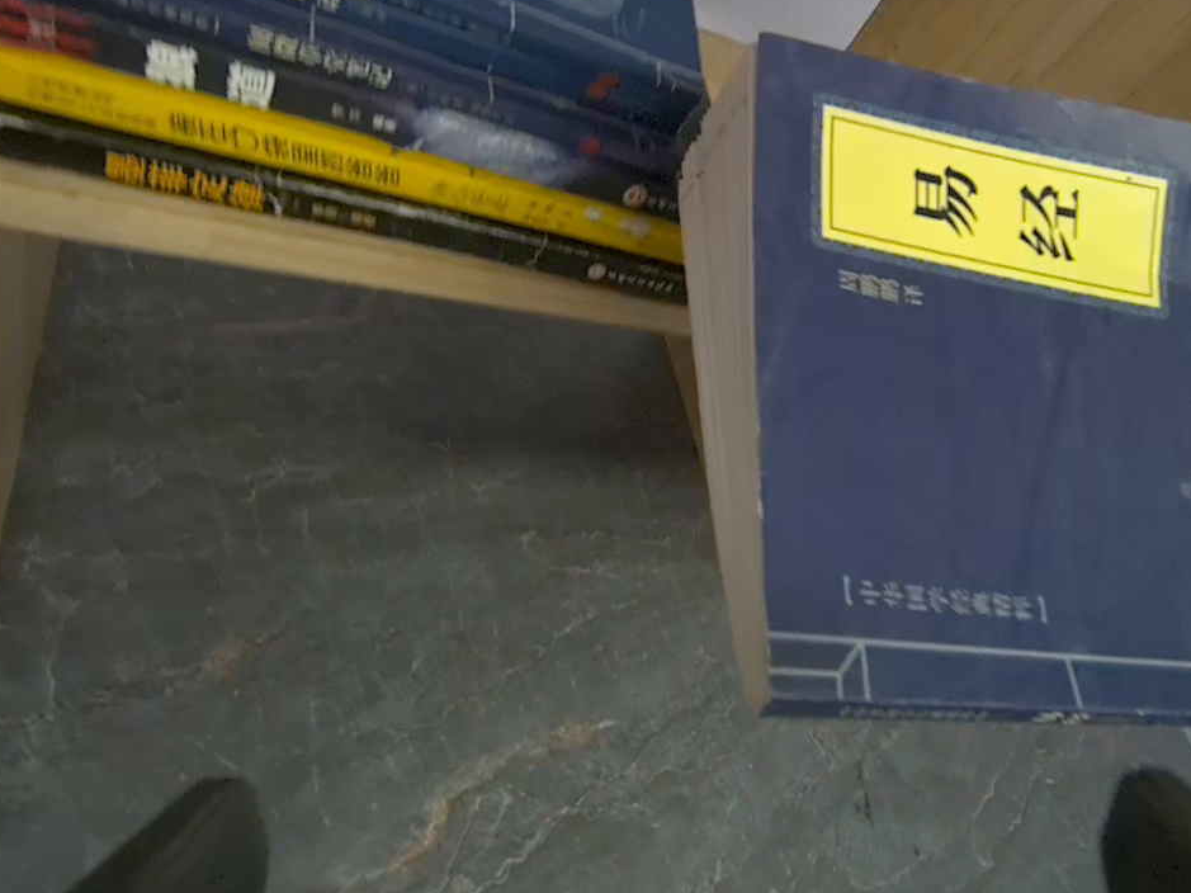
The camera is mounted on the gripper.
- Determine the physical width of the yellow label at <925, 194>. No need to be exact.
- 0.03 metres
- Find the distance between the yellow label at <925, 194> and the camera. No need to be exact.
- 0.19 metres
